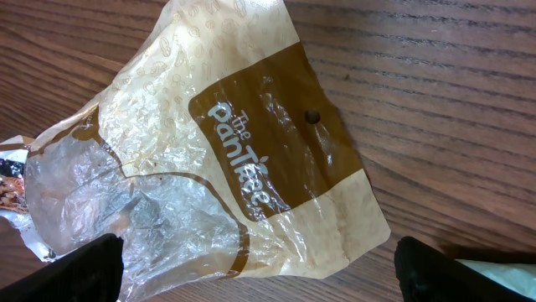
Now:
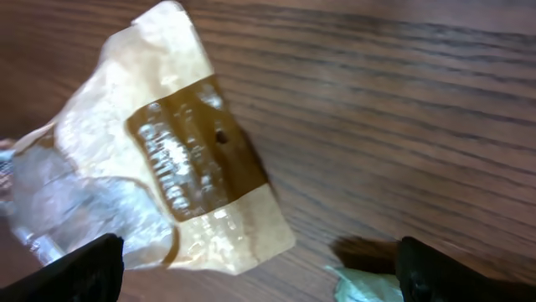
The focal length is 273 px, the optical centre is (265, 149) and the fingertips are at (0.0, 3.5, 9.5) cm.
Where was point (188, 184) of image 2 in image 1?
[270, 174]
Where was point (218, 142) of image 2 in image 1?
[307, 121]
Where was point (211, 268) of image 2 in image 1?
[288, 273]
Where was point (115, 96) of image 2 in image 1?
[180, 70]
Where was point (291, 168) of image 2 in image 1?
[392, 148]
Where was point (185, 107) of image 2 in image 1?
[268, 81]
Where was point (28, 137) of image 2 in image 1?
[52, 131]
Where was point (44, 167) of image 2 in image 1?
[80, 164]
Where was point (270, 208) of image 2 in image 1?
[365, 197]
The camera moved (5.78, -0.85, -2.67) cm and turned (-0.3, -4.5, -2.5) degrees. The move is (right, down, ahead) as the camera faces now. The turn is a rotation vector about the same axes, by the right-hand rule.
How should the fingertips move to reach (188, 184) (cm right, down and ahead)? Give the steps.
Match in image 1: (270, 174)
Lens distortion: small
With the camera's turn undone = (270, 174) rotated by (0.3, 4.5, 2.5) degrees = (290, 173)
Disparity in x = 290 − 188 = 102 px
Pixels from centre = 290 − 265 = 25 px
Depth = (focal length × move right − pixels from centre × move ahead) / disparity = (273 × 5.78 − 25 × (-2.67)) / 102 = (1577.94 − (-66.75)) / 102 = 1644.69 / 102 = 16.1 cm
Right of the camera = (x − centre x) × depth / focal length = (188 − 265) × 16.1 / 273 = -4.5 cm
Down from the camera = (y − centre y) × depth / focal length = (184 − 149) × 16.1 / 273 = 2.1 cm
Offset = (right, down, depth) − fingertips = (-4.5, 2.1, 16.1) − (0.0, 3.5, 9.5) = (-4.5, -1.4, 6.6) cm
Between the fingers? no
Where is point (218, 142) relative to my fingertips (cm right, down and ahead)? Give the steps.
Match in image 1: (307, 121)
Lens distortion: small
With the camera's turn undone = (307, 121) rotated by (0.3, 4.5, 2.5) degrees = (331, 121)
Disparity in x = 331 − 218 = 113 px
Pixels from centre = 331 − 265 = 66 px
Depth = (focal length × move right − pixels from centre × move ahead) / disparity = (273 × 5.78 − 66 × (-2.67)) / 113 = (1577.94 − (-176.22)) / 113 = 1754.16 / 113 = 15.5 cm
Right of the camera = (x − centre x) × depth / focal length = (218 − 265) × 15.5 / 273 = -2.7 cm
Down from the camera = (y − centre y) × depth / focal length = (142 − 149) × 15.5 / 273 = -0.4 cm
Offset = (right, down, depth) − fingertips = (-2.7, -0.4, 15.5) − (0.0, 3.5, 9.5) = (-2.7, -3.9, 6.0) cm
Between the fingers? no
